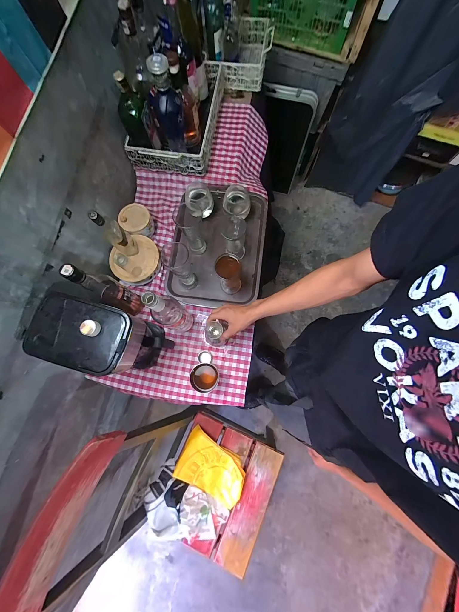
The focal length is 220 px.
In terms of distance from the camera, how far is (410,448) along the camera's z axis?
0.841 ft

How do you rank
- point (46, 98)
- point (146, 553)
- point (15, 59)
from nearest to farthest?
1. point (15, 59)
2. point (46, 98)
3. point (146, 553)

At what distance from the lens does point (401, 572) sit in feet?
3.39

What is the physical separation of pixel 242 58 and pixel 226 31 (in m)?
0.19

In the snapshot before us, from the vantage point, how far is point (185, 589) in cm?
102.3

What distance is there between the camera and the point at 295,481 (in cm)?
110.6

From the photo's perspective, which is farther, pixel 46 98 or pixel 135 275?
pixel 135 275

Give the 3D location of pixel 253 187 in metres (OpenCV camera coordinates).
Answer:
(0.085, -0.418, 0.768)

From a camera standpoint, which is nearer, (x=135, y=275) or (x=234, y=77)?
(x=135, y=275)

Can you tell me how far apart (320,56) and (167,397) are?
144.4 cm

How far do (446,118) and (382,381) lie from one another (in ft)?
4.33

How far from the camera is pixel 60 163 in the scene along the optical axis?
496 millimetres

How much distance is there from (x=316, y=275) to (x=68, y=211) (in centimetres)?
59.8

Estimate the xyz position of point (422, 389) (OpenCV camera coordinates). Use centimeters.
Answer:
(21.4, 9.2, 24.1)

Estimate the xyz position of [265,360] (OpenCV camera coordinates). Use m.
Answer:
(0.208, 0.315, 1.268)

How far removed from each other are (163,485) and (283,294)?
807mm

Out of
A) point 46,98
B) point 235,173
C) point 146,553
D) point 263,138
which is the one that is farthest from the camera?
point 146,553

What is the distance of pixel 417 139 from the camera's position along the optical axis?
3.433ft

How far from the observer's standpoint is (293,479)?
1.11 meters

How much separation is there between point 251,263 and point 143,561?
1511 mm

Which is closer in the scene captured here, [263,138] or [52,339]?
[52,339]

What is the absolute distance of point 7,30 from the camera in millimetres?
365

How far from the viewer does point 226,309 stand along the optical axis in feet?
1.81
